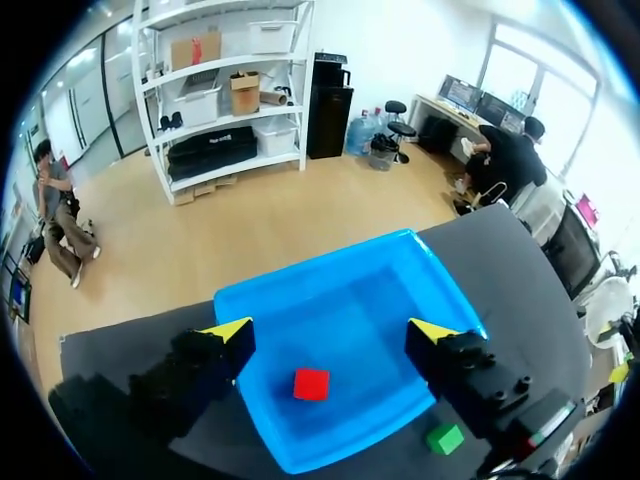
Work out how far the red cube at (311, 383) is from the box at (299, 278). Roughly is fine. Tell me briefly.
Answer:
Between the red cube at (311, 383) and the box at (299, 278), the distance is 99mm.
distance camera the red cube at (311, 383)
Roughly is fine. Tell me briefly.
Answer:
The red cube at (311, 383) sits 157mm from the camera.
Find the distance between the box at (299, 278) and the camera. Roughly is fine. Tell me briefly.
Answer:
From the viewpoint of this photo, the box at (299, 278) is 193mm away.
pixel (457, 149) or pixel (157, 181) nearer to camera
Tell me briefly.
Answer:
Looking at pixel (457, 149) and pixel (157, 181), what sits nearer the lens is pixel (157, 181).
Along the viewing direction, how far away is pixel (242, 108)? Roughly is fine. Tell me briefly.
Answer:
The camera sees pixel (242, 108) at a depth of 1003mm.
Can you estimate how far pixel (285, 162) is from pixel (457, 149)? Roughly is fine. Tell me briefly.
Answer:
In the real scene, pixel (457, 149) and pixel (285, 162) are separated by 2254mm, point to point.
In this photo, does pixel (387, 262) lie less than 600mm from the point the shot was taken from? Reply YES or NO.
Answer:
YES
